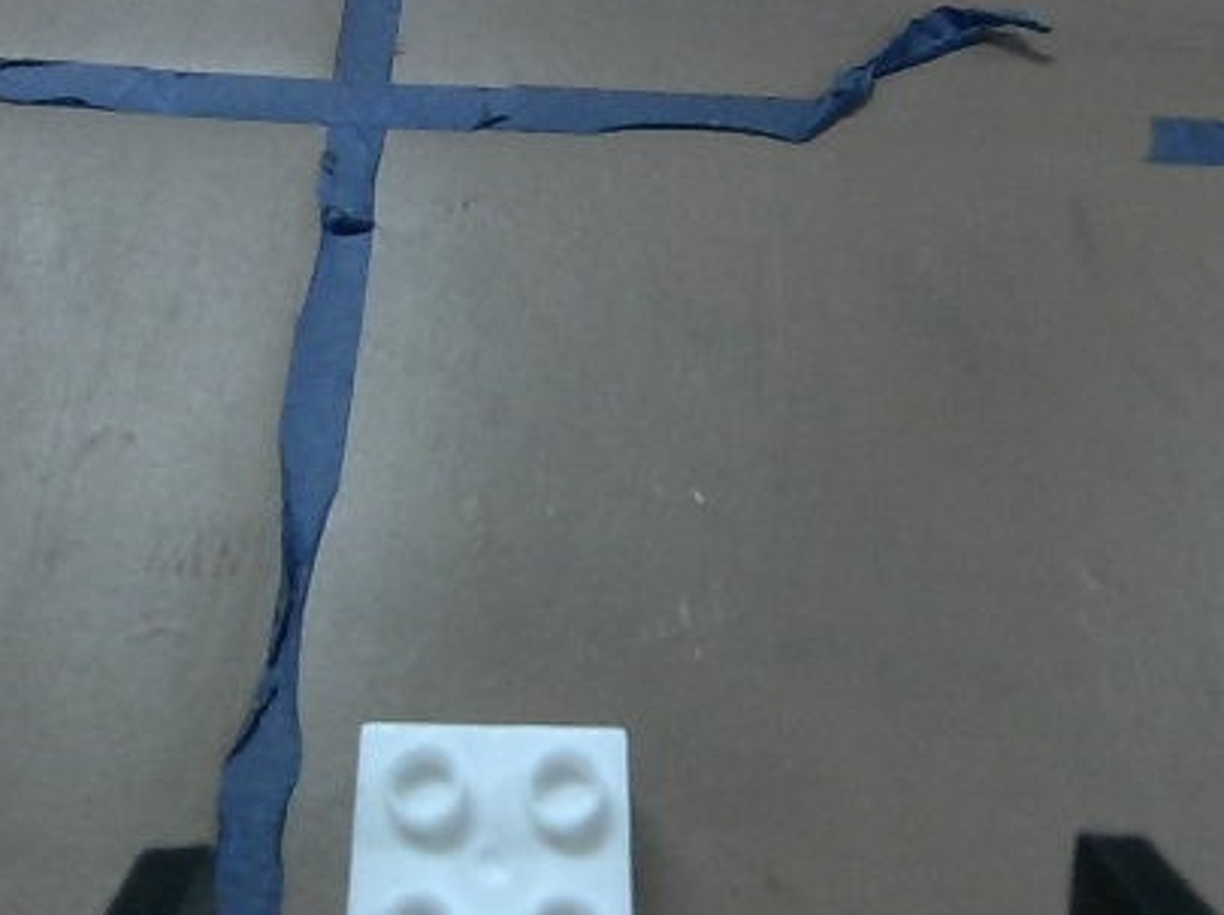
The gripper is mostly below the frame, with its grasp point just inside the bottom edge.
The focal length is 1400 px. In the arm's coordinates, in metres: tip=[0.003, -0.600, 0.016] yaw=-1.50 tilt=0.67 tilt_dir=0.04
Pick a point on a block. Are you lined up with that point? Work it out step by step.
Block: pixel (488, 913)
Where the gripper would land if lowered vertically: (638, 886)
Error right in the picture ~ -0.017 m
Error up in the picture ~ -0.004 m
Picture right, in the arm's axes = (cos(yaw), sin(yaw)) = (cos(-1.50), sin(-1.50)) = (0.071, -0.997)
Picture up, in the arm's axes = (-sin(yaw), cos(yaw)) = (0.997, 0.071)
Move = error right * picture right + error up * picture up = -0.017 * (0.071, -0.997) + (-0.004) * (0.997, 0.071) = (-0.005, 0.017) m
Target = tip + move = (0.003, -0.600) + (-0.005, 0.017) = (-0.002, -0.583) m
Distance to move = sqrt((-0.005)**2 + 0.017**2) = 0.018 m
Lined up (within 0.02 m)? 0.018 < 0.02, so yes
